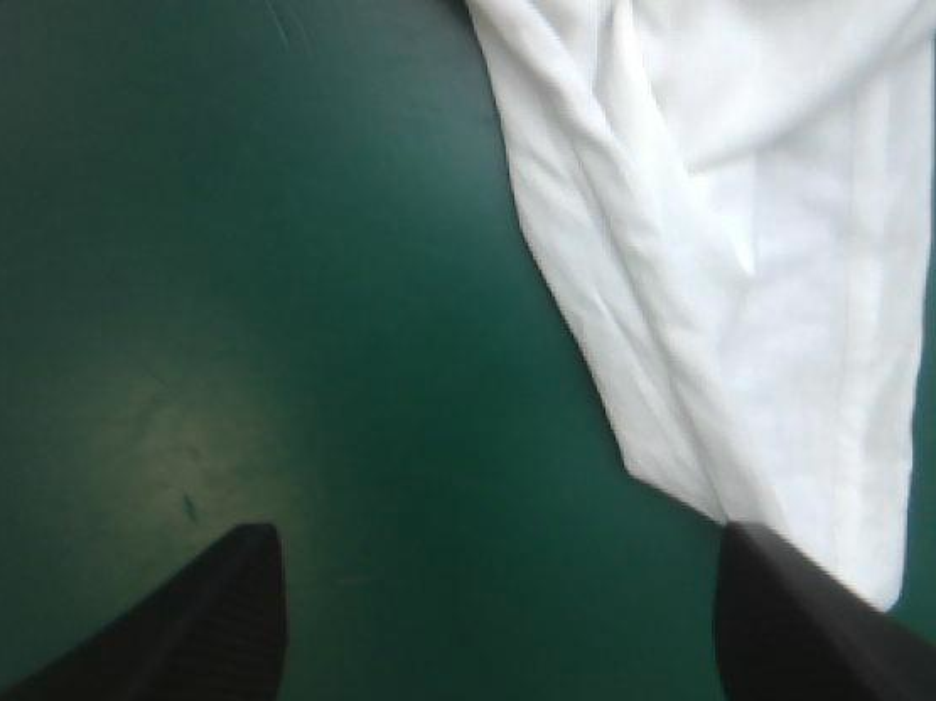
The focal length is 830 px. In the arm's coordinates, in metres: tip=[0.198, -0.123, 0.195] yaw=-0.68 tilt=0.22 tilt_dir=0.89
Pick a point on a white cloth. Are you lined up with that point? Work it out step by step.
White cloth: pixel (720, 159)
Going straight down, the gripper lands at: (503, 415)
Offset right in the picture ~ 0.059 m
Offset up in the picture ~ 0.069 m
Picture right, in the arm's axes = (cos(yaw), sin(yaw)) = (cos(-0.68), sin(-0.68)) = (0.778, -0.629)
Picture up, in the arm's axes = (-sin(yaw), cos(yaw)) = (0.629, 0.778)
Move = offset right * picture right + offset up * picture up = 0.059 * (0.778, -0.629) + 0.069 * (0.629, 0.778) = (0.089, 0.017) m
New position = tip + move = (0.198, -0.123) + (0.089, 0.017) = (0.287, -0.106) m
Length of the move = sqrt(0.089**2 + 0.017**2) = 0.091 m
Lined up (within 0.02 m)? 0.091 >= 0.02, so no
